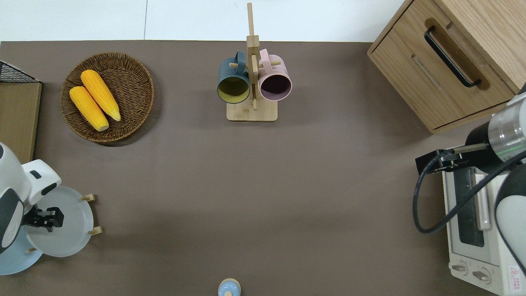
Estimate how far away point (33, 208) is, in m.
0.567
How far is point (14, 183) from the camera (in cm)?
44.8
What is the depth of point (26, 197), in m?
0.506
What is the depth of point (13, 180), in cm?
44.4
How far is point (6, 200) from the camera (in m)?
0.420
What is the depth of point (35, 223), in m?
0.608
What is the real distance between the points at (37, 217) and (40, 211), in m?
0.015
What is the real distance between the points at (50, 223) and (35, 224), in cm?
3.4
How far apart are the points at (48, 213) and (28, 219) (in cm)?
4.1
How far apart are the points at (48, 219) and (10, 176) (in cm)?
21.8
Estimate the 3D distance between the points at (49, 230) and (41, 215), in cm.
8.0
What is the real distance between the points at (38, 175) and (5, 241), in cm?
15.9
